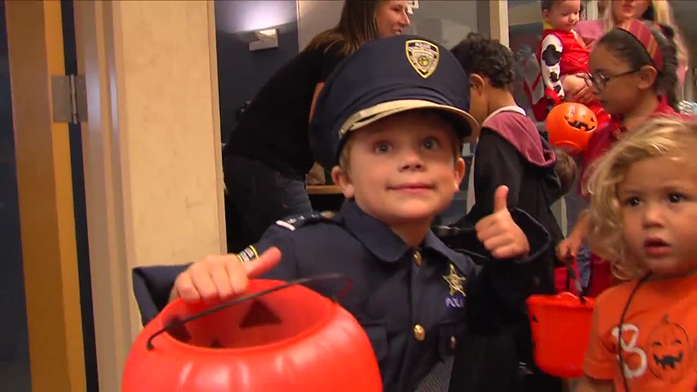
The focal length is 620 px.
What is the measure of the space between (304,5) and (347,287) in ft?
7.83

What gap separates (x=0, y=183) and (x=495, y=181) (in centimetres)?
114

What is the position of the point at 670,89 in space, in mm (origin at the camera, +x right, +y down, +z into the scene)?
(676, -224, 1306)

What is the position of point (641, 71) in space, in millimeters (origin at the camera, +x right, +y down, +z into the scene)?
(604, -258, 1282)

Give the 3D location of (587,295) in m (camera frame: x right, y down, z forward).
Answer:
(0.51, 0.21, 1.33)

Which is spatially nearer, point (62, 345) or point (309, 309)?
point (309, 309)

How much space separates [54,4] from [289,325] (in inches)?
34.5

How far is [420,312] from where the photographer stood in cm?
86

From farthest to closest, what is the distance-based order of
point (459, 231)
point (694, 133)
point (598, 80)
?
point (598, 80), point (459, 231), point (694, 133)

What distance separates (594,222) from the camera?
0.94m

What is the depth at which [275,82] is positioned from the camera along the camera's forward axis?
1.67 meters

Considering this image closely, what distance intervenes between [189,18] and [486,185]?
2.42 feet

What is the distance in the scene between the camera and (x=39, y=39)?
1.24 meters

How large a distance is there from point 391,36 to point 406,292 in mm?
371

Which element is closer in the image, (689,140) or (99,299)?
(689,140)

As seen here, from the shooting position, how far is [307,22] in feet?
9.63

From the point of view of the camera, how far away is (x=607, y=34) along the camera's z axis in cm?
136

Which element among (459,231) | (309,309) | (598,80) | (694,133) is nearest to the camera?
(309,309)

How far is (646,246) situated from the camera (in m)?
0.81

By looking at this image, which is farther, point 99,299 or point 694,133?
point 99,299

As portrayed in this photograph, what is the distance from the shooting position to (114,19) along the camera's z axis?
1119mm

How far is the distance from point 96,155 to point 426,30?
1643 mm

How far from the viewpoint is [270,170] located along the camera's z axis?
5.44ft
